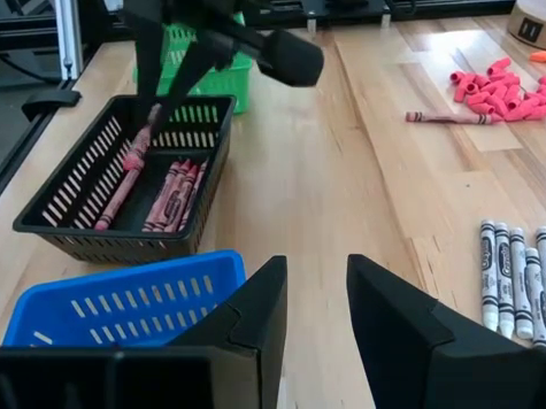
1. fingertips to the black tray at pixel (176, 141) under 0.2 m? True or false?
false
